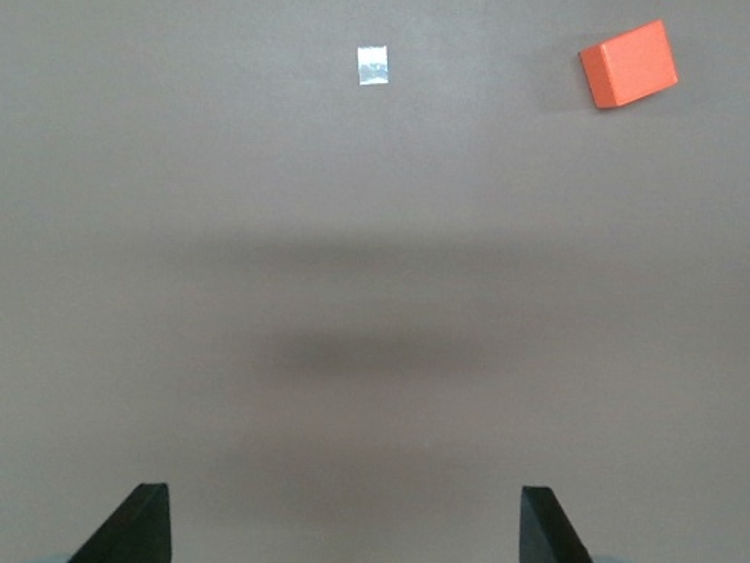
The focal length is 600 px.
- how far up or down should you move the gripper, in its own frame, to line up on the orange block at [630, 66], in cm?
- up by 19.3 centimeters
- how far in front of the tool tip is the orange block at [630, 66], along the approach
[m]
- 0.302 meters
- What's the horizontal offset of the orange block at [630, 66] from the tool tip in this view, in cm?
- right by 19.6 centimeters
